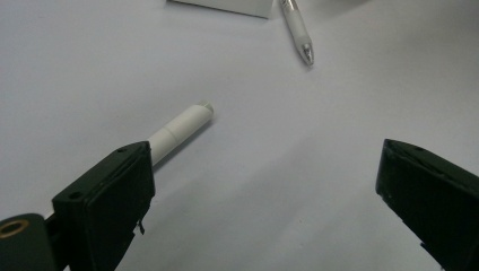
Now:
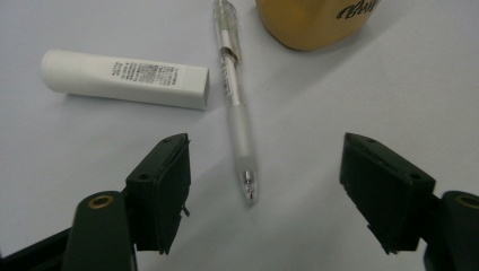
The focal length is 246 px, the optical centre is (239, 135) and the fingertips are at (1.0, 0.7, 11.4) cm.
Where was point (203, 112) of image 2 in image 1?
[266, 19]
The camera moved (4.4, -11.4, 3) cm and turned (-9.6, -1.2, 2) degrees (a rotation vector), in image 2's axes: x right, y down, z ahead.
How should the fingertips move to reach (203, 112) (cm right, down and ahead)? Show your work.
Same point in image 1: (266, 19)
Lens distortion: small
With the camera's turn undone = (266, 19) rotated by (9.6, 1.2, -2) degrees = (269, -38)
Parallax in y = -38 - 112 = -150 px
Pixels from centre = -38 - 135 = -173 px
Depth = (focal length · move down - pixels from centre · move ahead) / parallax = (246 · (-11.4) - (-173) · 3) / (-150) = (-2804.4 - (-519)) / (-150) = -2285.4 / (-150) = 15.2 cm
Right of the camera = (x - centre x) · depth / focal length = (203 - 239) · 15.2 / 246 = -2.2 cm
Down from the camera = (y - centre y) · depth / focal length = (112 - 135) · 15.2 / 246 = -1.4 cm
Offset = (right, down, depth) - fingertips = (-2.2, -1.4, 15.2) - (1.0, 0.7, 11.4) = (-3.2, -2.1, 3.8) cm
Between the fingers? no
